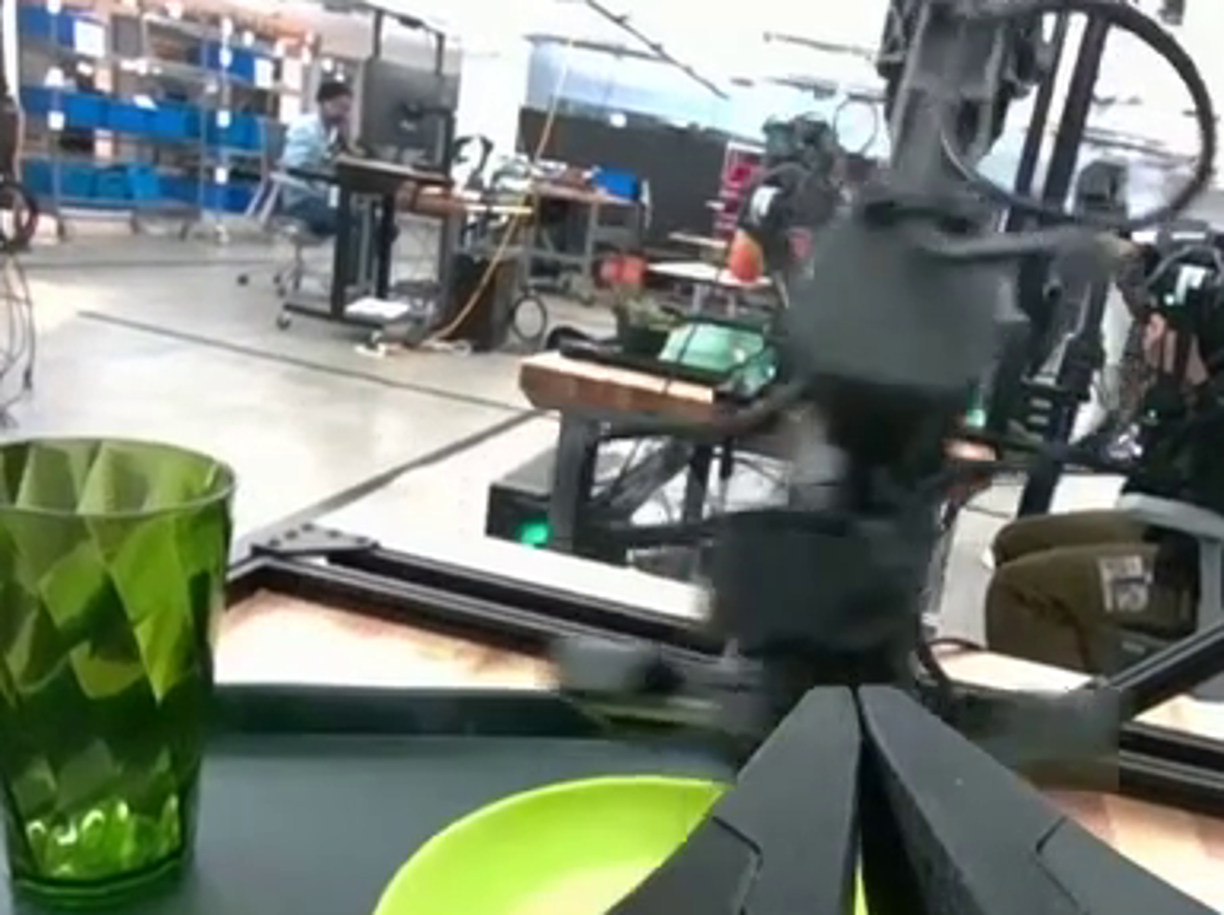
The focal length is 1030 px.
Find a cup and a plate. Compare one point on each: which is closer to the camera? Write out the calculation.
Cup: pixel (87, 519), depth ~ 33.1 cm
Plate: pixel (519, 878), depth ~ 41.9 cm
Compare the depths: 33.1 < 41.9
Answer: cup
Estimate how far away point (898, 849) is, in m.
0.085
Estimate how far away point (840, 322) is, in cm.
28.9
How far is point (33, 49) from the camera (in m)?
4.523
